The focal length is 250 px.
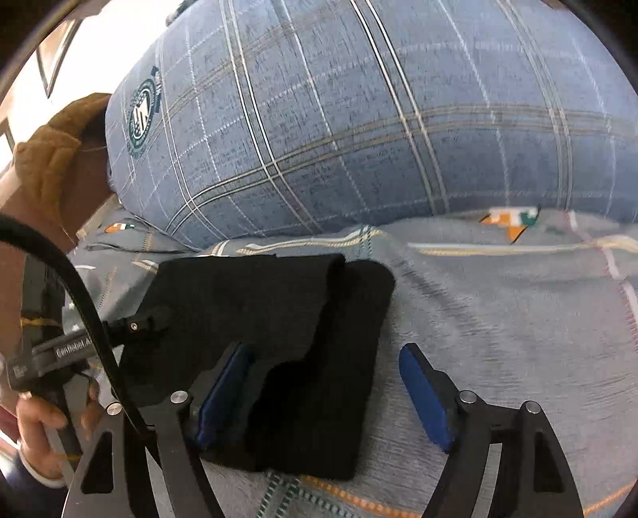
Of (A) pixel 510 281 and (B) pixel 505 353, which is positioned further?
(A) pixel 510 281

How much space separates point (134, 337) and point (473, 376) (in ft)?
0.729

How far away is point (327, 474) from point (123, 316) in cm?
38.5

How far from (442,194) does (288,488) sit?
0.879ft

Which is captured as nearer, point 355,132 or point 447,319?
point 447,319

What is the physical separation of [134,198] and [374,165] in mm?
452

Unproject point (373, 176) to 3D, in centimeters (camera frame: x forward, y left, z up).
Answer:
(22.5, -5.4, 10.5)

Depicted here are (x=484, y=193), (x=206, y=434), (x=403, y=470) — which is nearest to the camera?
(x=206, y=434)

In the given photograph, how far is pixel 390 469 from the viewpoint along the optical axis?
0.286 ft

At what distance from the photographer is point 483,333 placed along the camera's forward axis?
0.115m

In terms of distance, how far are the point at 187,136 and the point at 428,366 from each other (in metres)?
0.373

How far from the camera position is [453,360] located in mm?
113

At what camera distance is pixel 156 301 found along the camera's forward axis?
182 millimetres

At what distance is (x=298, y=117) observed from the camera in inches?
8.29

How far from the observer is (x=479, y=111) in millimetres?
145

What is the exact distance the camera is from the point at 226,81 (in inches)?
8.14

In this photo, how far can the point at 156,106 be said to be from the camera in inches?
9.95

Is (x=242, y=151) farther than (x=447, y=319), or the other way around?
(x=242, y=151)

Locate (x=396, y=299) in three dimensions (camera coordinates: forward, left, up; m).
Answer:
(0.158, -0.051, -0.012)

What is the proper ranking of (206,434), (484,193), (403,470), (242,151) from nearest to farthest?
1. (206,434)
2. (403,470)
3. (484,193)
4. (242,151)

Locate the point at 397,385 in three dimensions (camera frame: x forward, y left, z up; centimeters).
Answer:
(11.6, -4.1, -5.4)

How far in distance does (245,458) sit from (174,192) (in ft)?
1.226

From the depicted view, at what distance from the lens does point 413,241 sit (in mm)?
201
